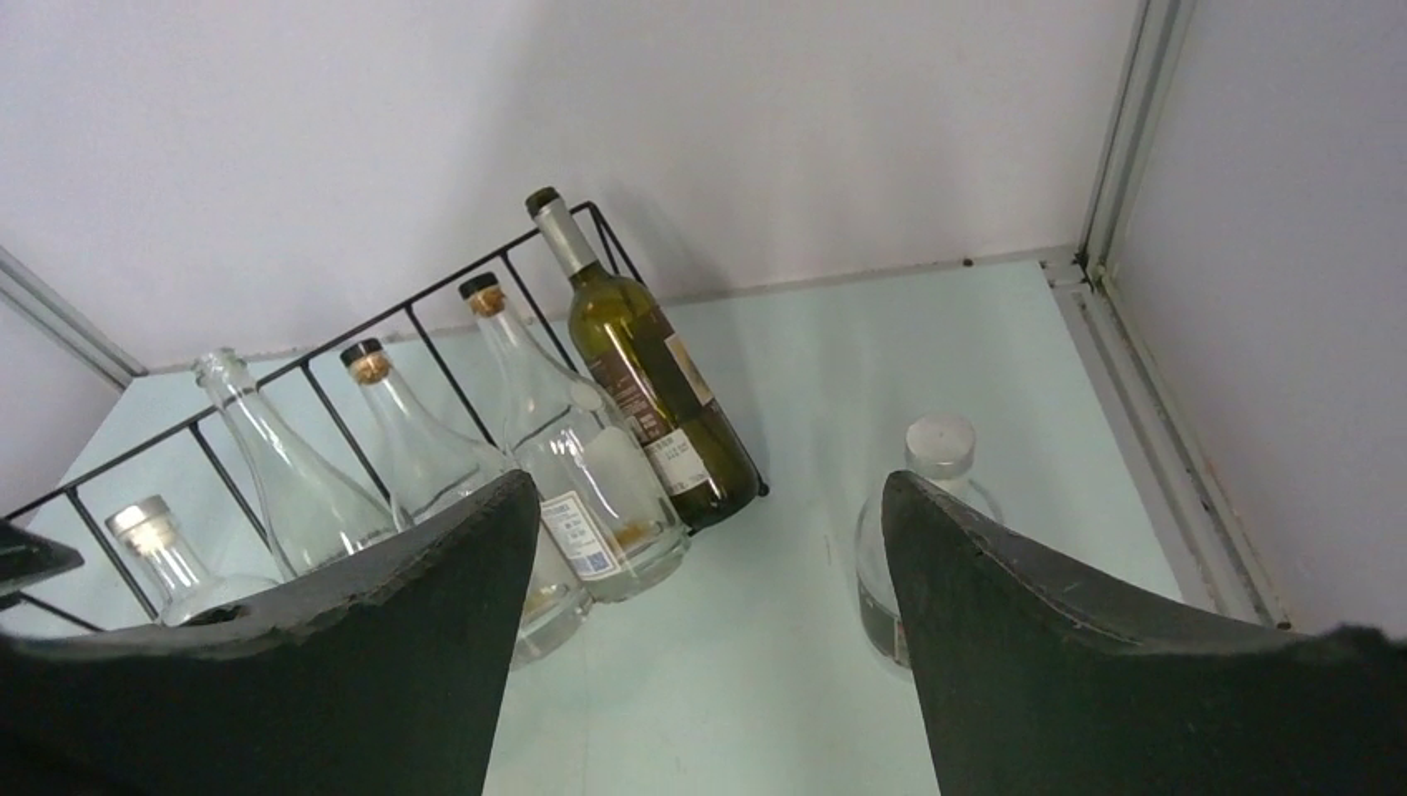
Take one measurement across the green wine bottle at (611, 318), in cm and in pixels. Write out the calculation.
True size ≈ 28.7 cm
Endpoints: (534, 193), (732, 512)
Size in the image = √((732 - 534)² + (512 - 193)²) = 375 px
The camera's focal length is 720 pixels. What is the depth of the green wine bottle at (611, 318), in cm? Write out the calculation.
Depth = focal length · true size / size in the image = 720 · 28.7 / 375 = 55.1 cm
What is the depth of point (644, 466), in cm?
54.7
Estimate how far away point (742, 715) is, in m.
0.506
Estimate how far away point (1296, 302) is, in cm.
47.8
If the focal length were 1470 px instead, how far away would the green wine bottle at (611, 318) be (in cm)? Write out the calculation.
Depth = focal length · true size / size in the image = 1470 · 28.7 / 375 = 112.5 cm
